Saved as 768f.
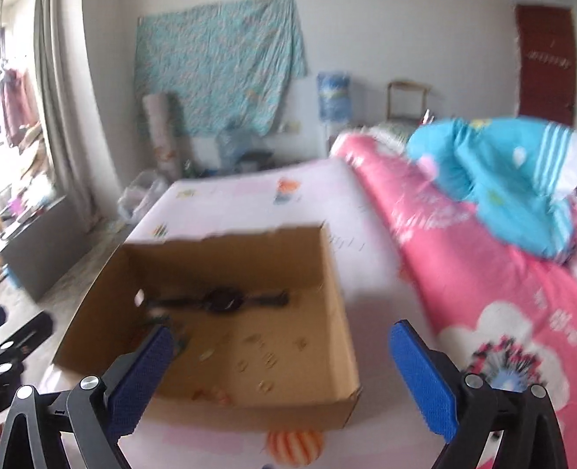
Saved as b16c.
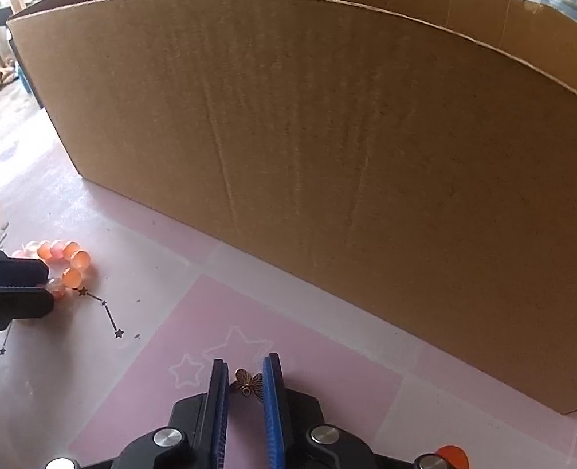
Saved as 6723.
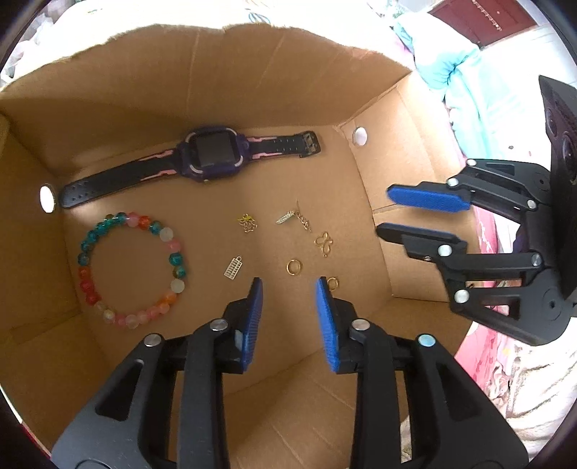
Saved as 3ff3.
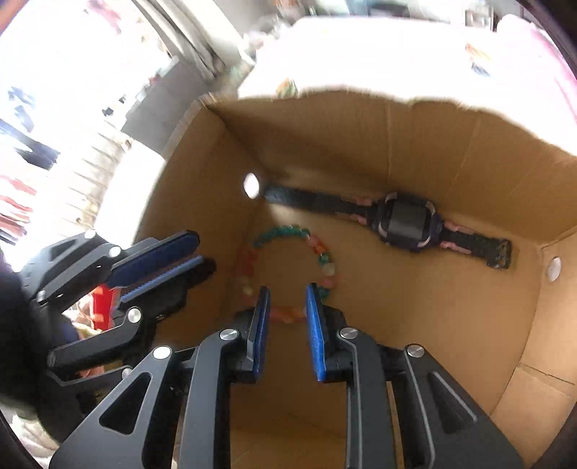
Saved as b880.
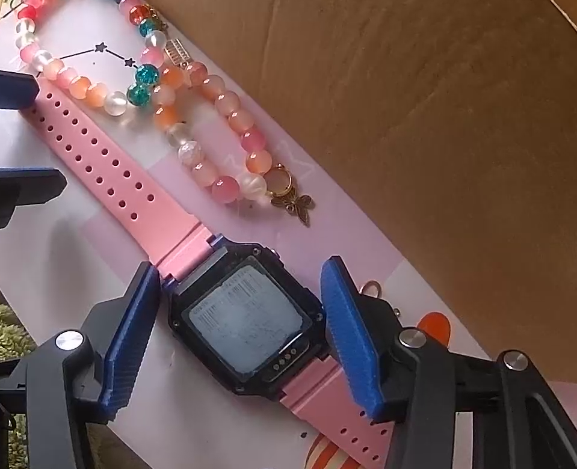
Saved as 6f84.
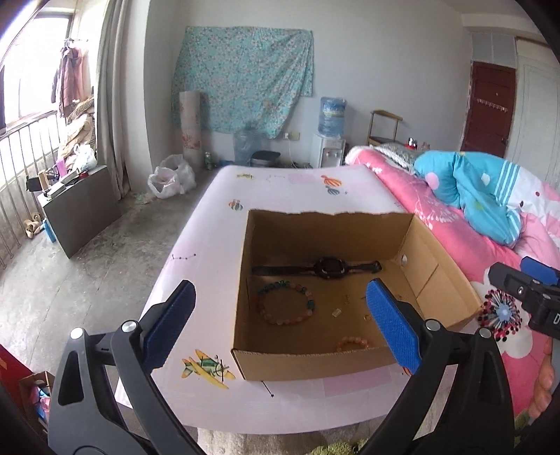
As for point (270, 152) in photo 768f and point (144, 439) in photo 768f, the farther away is point (270, 152) in photo 768f.
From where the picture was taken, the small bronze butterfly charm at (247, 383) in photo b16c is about 0.12 m away.
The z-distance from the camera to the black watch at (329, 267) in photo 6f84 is 0.35 m.
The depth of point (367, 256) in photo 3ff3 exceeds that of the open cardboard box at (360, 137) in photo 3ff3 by 0.05 m.
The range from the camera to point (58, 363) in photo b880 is 0.06 m.
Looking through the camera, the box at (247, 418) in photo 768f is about 0.18 m away.
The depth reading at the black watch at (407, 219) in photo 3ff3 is 0.15 m.
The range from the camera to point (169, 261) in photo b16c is 0.15 m.
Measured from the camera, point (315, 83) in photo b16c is 0.08 m away.
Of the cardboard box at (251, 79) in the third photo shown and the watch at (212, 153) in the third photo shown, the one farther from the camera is the watch.
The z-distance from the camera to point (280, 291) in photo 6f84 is 0.32 m.
